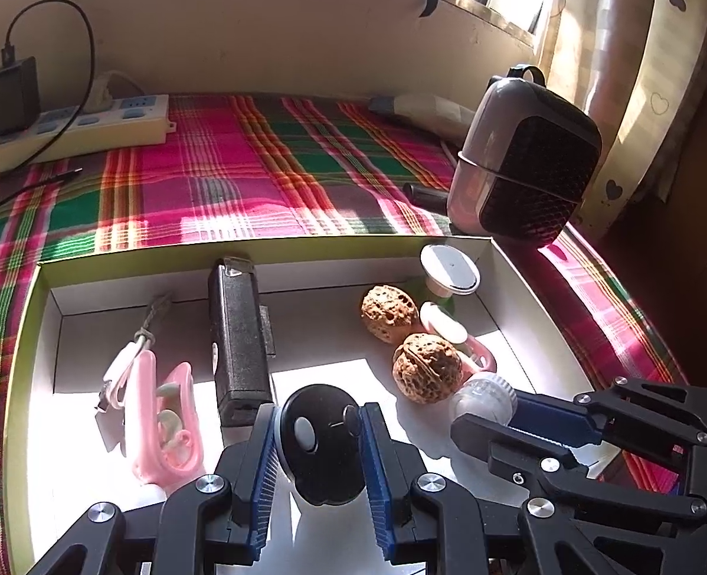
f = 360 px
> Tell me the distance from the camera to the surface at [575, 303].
about 27.3 cm
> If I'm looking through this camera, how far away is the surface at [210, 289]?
about 14.4 cm
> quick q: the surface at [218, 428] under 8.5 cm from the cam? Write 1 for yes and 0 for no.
0
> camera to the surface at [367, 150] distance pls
about 35.2 cm
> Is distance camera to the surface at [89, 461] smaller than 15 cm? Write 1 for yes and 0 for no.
1
